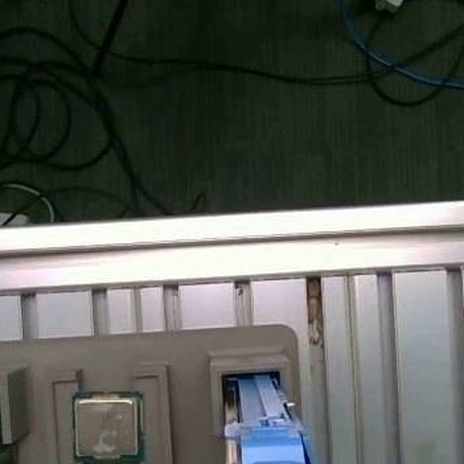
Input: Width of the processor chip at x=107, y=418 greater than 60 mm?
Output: no
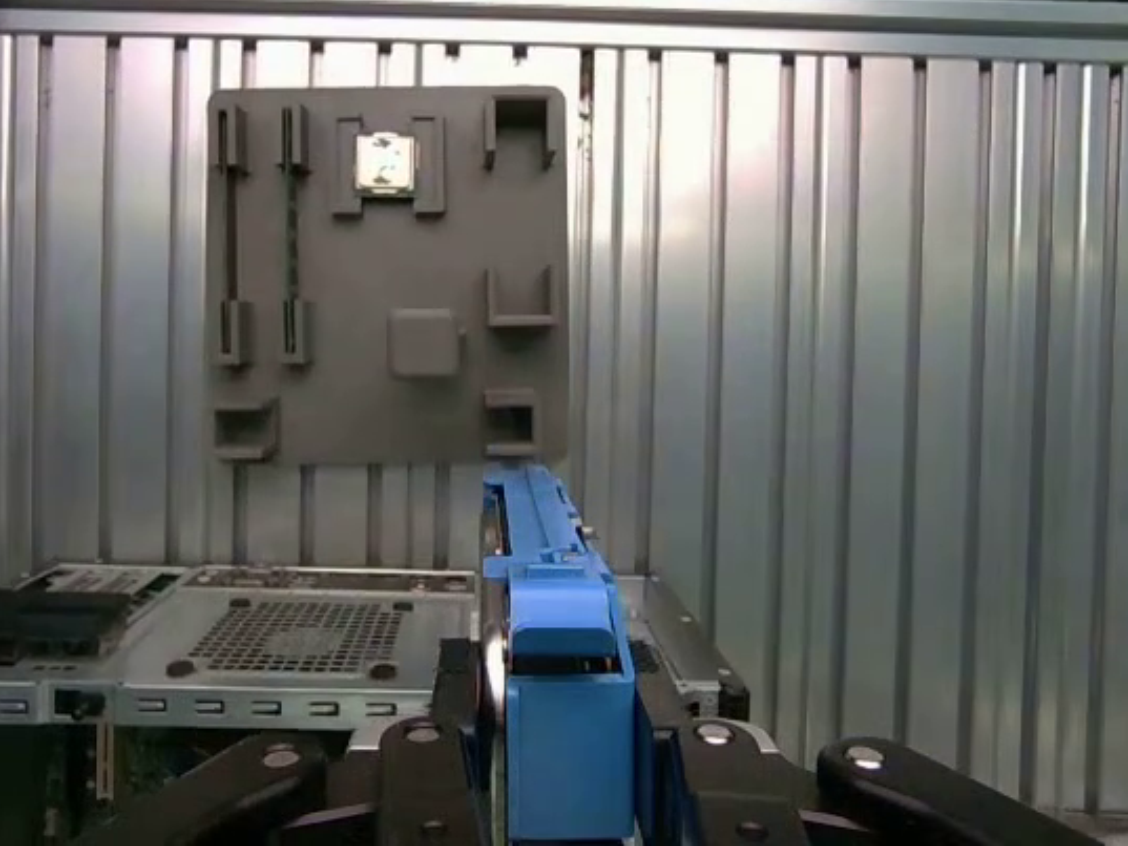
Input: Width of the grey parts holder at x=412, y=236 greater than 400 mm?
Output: no
